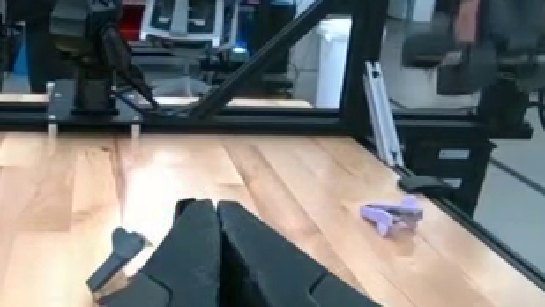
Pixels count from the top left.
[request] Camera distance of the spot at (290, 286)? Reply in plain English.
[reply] About 7.3 centimetres from the camera.
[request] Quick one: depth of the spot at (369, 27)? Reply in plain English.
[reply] Depth: 78.7 centimetres.
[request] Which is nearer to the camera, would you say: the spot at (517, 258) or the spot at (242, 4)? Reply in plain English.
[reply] The nearer one is the spot at (517, 258).
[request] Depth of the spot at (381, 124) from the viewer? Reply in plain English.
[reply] About 78.2 centimetres from the camera.
